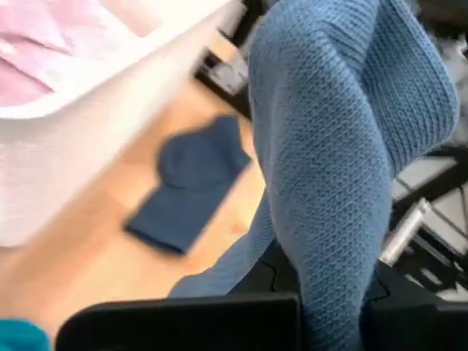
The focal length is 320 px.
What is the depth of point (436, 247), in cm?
69.4
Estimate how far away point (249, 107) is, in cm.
58.6
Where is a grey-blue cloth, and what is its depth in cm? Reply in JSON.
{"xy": [355, 103], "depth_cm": 6.9}
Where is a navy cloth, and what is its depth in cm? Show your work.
Location: (204, 159)
Opposite edges: (159, 159), (221, 202)
Span in pixels = √((221 - 159)² + (202 - 159)²) = 75 px
True span ≈ 10.3 cm
Distance = focal length × true span / span in pixels = 320 × 10.3 / 75 = 43.9 cm
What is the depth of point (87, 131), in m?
0.235
